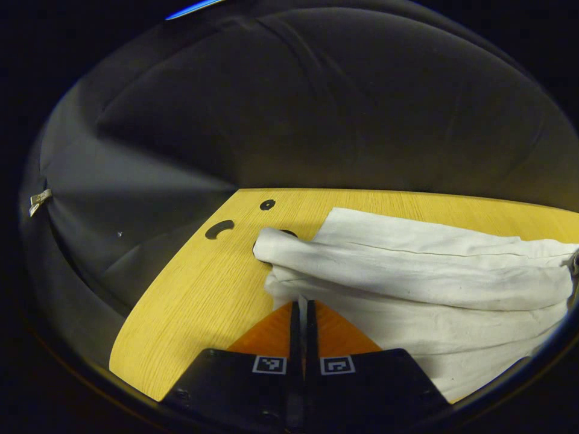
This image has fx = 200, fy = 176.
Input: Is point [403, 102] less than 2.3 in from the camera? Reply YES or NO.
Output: NO.
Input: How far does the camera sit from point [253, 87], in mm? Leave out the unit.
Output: 152
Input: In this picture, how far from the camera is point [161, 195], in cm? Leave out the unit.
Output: 30.7
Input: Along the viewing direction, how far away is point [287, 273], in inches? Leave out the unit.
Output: 6.6
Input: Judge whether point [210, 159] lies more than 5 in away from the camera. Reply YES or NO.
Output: YES.
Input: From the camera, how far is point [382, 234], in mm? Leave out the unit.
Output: 188
